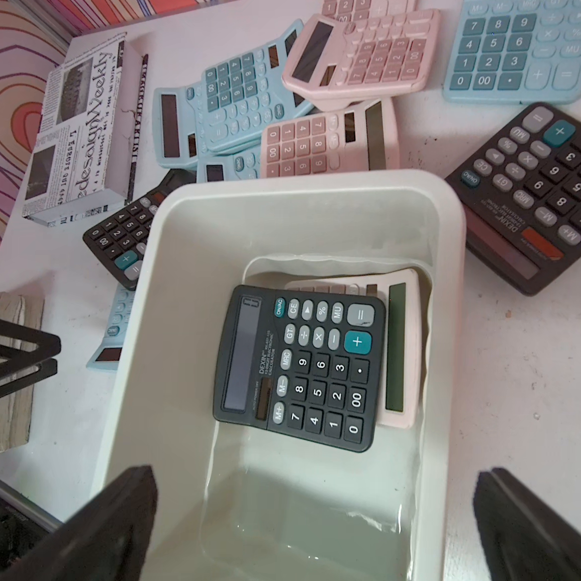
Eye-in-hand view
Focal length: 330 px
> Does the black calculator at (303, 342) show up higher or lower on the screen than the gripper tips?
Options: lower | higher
higher
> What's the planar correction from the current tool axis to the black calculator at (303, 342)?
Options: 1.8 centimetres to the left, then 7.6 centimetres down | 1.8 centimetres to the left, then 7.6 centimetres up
1.8 centimetres to the left, then 7.6 centimetres down
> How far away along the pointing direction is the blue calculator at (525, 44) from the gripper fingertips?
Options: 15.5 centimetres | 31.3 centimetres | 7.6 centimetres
31.3 centimetres
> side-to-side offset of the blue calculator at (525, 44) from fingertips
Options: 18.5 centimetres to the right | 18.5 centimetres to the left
18.5 centimetres to the right
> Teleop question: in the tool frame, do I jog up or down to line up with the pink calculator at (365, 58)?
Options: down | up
up
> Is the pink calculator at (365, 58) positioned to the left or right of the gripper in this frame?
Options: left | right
right
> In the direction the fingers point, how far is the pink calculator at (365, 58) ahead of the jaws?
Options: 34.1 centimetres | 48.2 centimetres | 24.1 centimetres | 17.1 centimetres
34.1 centimetres
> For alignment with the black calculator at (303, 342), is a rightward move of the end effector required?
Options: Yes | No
No
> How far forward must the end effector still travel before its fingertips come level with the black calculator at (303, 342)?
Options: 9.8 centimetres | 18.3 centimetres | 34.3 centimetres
18.3 centimetres
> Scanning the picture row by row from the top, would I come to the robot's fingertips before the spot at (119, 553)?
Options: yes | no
yes
